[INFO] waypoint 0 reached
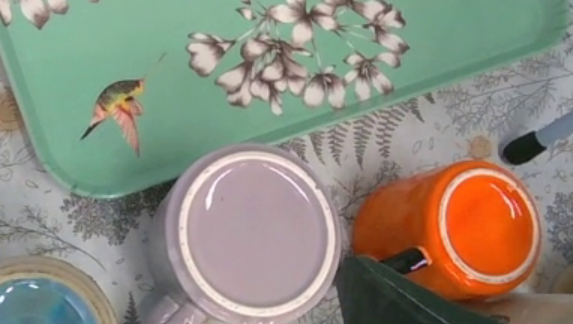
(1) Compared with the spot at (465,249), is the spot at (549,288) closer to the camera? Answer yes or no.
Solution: no
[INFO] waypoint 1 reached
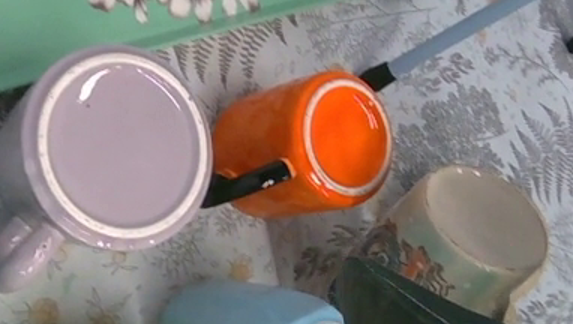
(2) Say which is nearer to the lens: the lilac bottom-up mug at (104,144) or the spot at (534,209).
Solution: the lilac bottom-up mug at (104,144)
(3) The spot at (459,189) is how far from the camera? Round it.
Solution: 49 centimetres
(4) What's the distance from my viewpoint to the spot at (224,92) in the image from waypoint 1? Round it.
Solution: 45 centimetres
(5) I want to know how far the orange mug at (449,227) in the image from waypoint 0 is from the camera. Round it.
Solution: 40 centimetres
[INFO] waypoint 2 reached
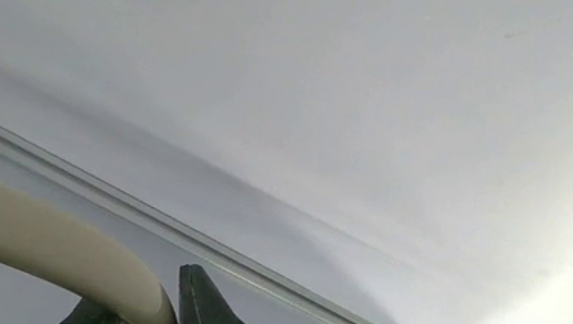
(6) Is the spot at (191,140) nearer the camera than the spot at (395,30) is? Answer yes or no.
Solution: no
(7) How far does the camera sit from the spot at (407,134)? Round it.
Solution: 43 centimetres
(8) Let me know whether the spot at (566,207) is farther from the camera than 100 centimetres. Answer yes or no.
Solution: no
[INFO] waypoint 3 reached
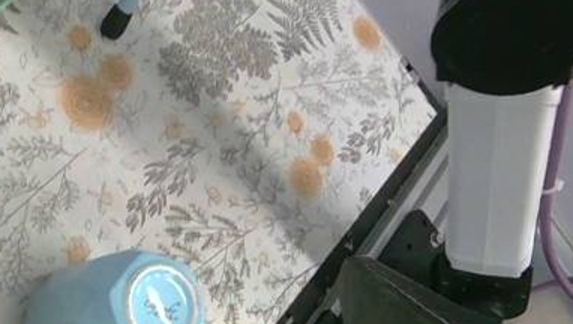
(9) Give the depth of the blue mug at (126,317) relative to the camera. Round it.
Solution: 33 centimetres
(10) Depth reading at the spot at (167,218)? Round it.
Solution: 50 centimetres
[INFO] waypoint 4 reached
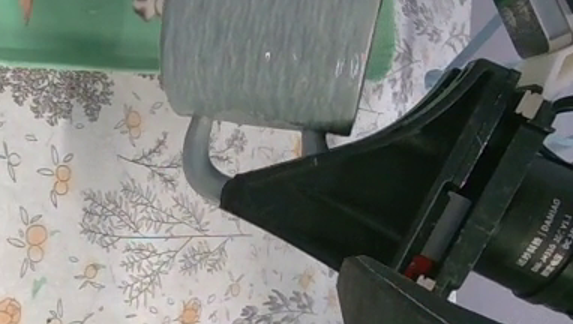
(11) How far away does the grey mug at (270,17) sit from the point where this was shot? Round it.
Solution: 26 centimetres
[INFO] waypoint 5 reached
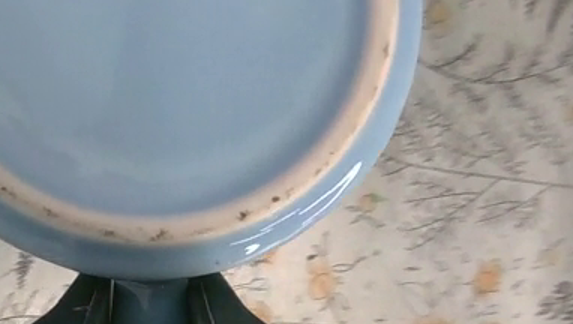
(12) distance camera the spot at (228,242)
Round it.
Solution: 11 centimetres
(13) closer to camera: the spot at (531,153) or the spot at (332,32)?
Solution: the spot at (332,32)
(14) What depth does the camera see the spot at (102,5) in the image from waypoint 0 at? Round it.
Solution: 43 centimetres
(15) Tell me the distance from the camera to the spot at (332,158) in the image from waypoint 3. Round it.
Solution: 64 centimetres
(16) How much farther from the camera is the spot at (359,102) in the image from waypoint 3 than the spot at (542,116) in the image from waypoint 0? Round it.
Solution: 13 centimetres
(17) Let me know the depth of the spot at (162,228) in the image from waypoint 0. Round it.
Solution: 35 centimetres
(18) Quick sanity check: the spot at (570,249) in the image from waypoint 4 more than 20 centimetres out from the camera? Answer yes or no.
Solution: yes
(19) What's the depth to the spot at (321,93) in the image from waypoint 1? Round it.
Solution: 39 centimetres
